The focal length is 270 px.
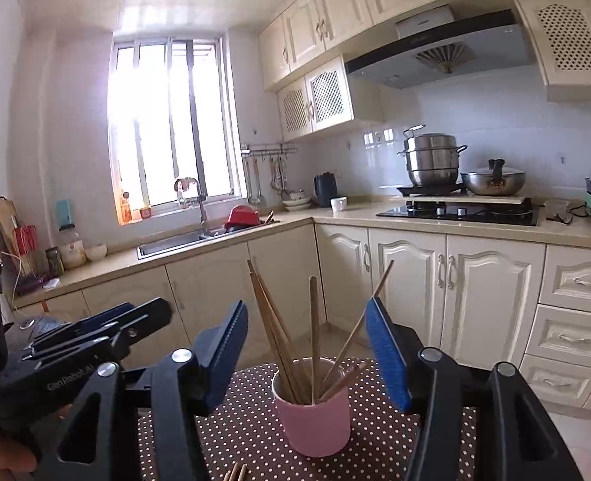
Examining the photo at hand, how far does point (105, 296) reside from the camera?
94.6 cm

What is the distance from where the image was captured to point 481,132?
111.8cm

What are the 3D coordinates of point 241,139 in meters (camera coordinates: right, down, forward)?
(-0.405, -0.751, 1.891)

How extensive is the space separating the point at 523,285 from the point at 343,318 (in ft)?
3.59

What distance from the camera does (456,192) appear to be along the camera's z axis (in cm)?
107.6

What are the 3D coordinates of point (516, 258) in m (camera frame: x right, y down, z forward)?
(0.750, 0.063, 0.689)

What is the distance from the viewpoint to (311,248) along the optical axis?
160.7cm

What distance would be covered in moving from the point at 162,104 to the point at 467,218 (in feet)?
6.46

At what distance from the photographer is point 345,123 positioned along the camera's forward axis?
5.140 feet

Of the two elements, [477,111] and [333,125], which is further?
[333,125]

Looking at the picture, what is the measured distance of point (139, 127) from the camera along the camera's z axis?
4.877 ft

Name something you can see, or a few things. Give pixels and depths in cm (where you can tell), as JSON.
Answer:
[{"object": "pink cup", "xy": [315, 420], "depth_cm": 22.7}, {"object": "stove", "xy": [461, 213], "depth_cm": 94.3}, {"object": "sink", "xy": [175, 241]}]

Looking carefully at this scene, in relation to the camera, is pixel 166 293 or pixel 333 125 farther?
pixel 333 125

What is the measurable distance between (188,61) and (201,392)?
223.8cm

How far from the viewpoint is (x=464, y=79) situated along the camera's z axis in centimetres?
108.2

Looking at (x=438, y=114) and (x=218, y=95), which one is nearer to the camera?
(x=438, y=114)

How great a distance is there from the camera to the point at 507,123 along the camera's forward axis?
0.98 metres

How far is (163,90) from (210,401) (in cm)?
209.8
